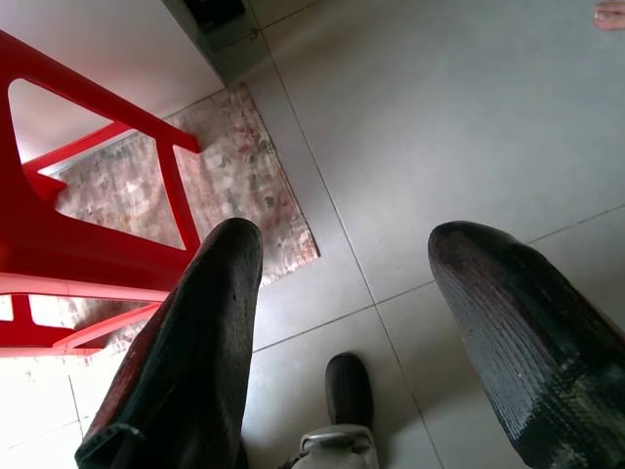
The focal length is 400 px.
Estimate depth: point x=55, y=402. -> ~0.728 meters
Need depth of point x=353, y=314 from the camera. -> ~0.666 meters
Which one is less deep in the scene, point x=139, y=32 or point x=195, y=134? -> Point x=139, y=32
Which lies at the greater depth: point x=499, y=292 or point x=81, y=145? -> Point x=81, y=145
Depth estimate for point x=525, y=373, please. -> ~0.065 meters
